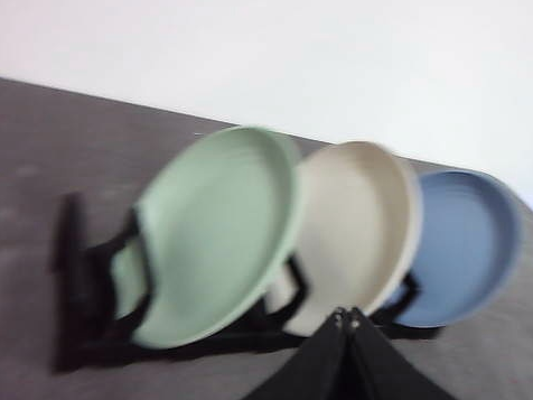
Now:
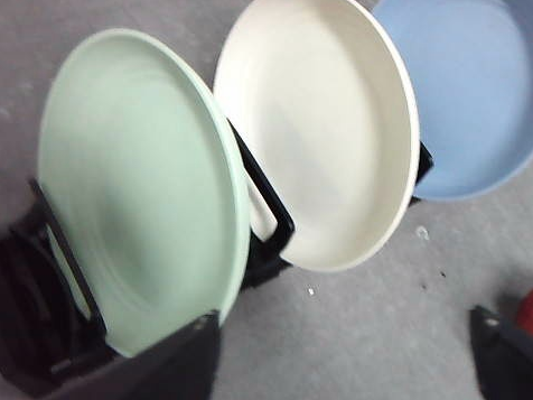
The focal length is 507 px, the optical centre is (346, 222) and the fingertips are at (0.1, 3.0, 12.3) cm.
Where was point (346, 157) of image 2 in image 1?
[358, 256]
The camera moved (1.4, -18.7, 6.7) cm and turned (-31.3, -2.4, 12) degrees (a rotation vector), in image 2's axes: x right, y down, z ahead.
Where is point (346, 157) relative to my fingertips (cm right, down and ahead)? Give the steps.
Match in image 1: (358, 256)
Lens distortion: small
Corrected for the turn = (358, 256) rotated by (31.3, 2.4, -12) degrees = (358, -46)
Shift in y = -46 - 157 = -203 px
Pixels from centre = -46 - 222 = -268 px
Depth = (focal length × move down - pixels from centre × move ahead) / shift = (507 × (-18.7) - (-268) × 6.7) / (-203) = (-9480.9 - (-1795.6)) / (-203) = -7685.3 / (-203) = 37.9 cm
Right of the camera = (x - centre x) × depth / focal length = (346 - 346) × 37.9 / 507 = 0.0 cm
Down from the camera = (y - centre y) × depth / focal length = (157 - 222) × 37.9 / 507 = -4.9 cm
From the fingertips = (right, down, depth) - fingertips = (0.0, -4.9, 37.9) - (0.1, 3.0, 12.3) = (-0.1, -7.9, 25.6) cm
Between the fingers? no
